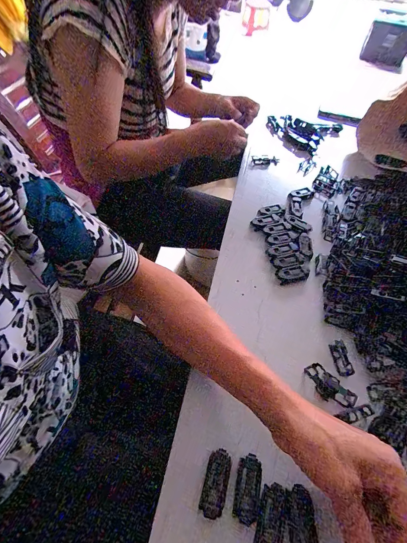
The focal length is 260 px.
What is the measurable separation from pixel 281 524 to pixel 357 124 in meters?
0.86

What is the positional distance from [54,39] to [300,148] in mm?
508

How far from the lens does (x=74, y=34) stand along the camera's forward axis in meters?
0.36

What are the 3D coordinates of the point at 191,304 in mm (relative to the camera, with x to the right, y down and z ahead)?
(-12, 35, 289)

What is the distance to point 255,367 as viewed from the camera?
251 millimetres

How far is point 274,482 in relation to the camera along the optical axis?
0.842 ft

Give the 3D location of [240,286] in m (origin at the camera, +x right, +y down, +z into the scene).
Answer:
(0.056, 0.021, 0.391)

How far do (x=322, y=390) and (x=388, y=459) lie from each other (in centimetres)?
10.6

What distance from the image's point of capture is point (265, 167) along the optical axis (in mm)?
567

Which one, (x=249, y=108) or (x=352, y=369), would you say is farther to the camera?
(x=249, y=108)

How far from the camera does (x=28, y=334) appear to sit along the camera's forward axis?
9.24 inches

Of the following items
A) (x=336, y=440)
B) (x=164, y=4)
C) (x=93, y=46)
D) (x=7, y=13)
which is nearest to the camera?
(x=336, y=440)

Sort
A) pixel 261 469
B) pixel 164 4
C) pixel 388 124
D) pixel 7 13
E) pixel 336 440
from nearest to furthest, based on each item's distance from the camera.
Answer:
1. pixel 336 440
2. pixel 261 469
3. pixel 164 4
4. pixel 388 124
5. pixel 7 13

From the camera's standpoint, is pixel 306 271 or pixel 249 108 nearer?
pixel 306 271

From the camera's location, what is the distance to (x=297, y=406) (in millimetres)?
226

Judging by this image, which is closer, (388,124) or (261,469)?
(261,469)

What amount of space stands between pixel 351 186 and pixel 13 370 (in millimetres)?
601

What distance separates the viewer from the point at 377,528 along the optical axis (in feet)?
0.66

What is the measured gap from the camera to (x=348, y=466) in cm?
20.4

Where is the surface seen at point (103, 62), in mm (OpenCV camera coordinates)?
(-148, -309, 382)

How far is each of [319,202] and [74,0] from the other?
0.48 m

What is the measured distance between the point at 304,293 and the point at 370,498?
229 millimetres

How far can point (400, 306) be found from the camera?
1.100 feet
